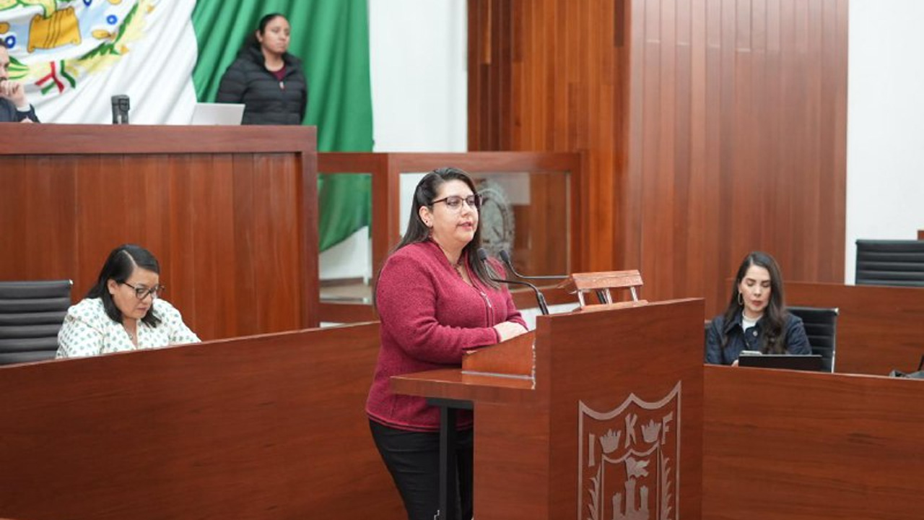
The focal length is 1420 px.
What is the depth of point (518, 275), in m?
3.656
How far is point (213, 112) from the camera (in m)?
6.750
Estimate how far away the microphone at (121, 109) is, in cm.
607.4
